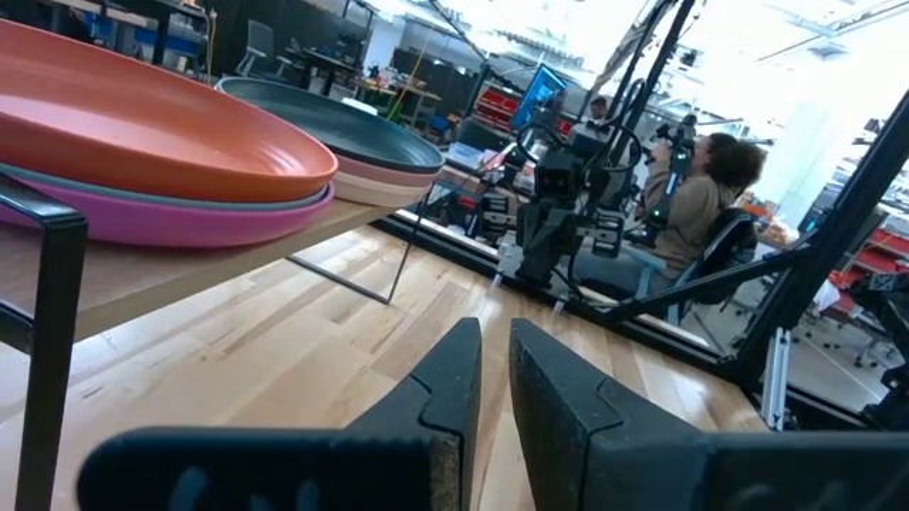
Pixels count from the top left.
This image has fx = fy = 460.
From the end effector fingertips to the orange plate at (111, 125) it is 0.28 m.
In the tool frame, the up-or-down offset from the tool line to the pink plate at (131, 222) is 0.01 m up.
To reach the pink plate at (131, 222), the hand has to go left.
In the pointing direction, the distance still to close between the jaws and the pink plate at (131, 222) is 0.06 m.
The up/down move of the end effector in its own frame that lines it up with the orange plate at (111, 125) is 0.04 m up.
